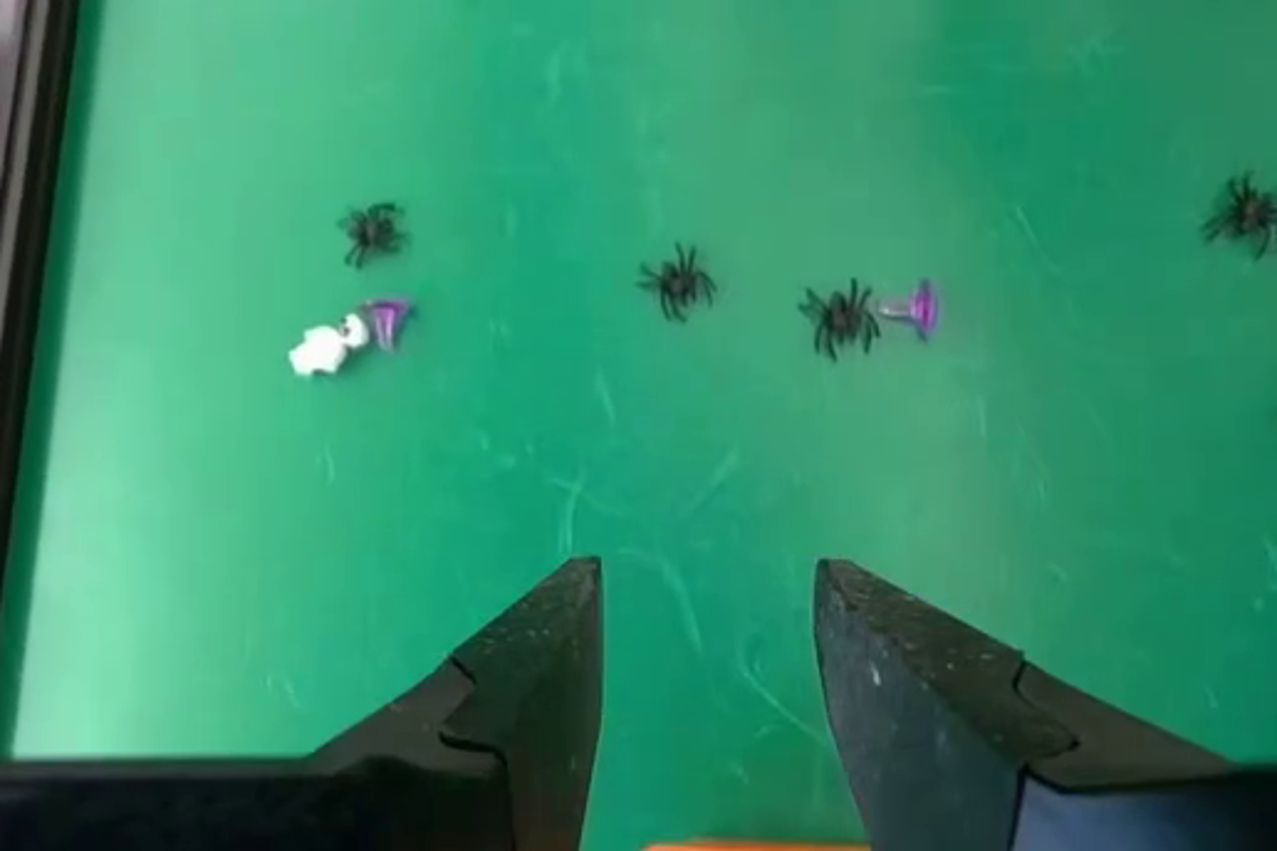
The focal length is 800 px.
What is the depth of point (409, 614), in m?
0.333
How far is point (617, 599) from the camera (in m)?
0.319
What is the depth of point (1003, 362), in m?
0.308
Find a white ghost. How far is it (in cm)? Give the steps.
Location: (330, 345)
Edge pixels: (297, 373), (357, 318)
Size in pixels = √((357 − 297)² + (373 − 318)²) = 81 px
Real size ≈ 3.7 cm
Distance from the camera = focal length × real size ÷ size in pixels = 800 × 3.7 ÷ 81 = 36.5 cm
